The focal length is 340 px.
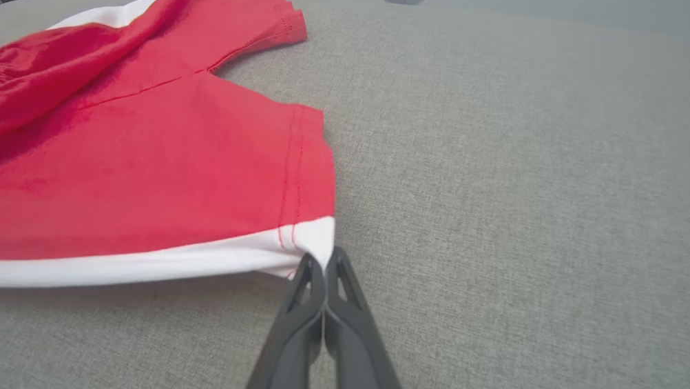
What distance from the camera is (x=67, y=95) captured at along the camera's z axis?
0.786 ft

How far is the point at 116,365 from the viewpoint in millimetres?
139

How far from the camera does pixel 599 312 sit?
0.14 meters

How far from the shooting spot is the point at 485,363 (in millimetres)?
134

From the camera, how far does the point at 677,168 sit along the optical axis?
19.3cm

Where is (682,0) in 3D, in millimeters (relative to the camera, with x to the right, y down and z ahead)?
(443, -255, 475)

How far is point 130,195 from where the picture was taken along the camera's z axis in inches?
7.27

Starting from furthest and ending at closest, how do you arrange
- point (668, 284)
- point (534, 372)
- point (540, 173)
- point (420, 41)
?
point (420, 41)
point (540, 173)
point (668, 284)
point (534, 372)

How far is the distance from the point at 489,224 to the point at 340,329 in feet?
0.41

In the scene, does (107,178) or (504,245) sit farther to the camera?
(107,178)

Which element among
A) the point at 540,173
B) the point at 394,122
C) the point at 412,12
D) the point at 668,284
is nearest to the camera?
the point at 668,284

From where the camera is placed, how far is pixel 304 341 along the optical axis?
0.227 feet

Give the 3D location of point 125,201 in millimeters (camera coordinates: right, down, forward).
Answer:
(-123, 3, 181)

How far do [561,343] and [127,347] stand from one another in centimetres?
19.0

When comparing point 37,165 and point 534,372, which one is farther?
point 37,165

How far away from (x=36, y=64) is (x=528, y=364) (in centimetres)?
35.5

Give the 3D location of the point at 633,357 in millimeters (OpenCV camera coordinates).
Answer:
(115, 65, 133)

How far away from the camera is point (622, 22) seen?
0.52 meters

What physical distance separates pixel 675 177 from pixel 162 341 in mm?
275

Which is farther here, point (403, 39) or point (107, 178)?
point (403, 39)

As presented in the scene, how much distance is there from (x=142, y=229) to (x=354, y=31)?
23.3 cm

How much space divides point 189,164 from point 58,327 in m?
0.11

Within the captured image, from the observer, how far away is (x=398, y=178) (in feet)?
0.62
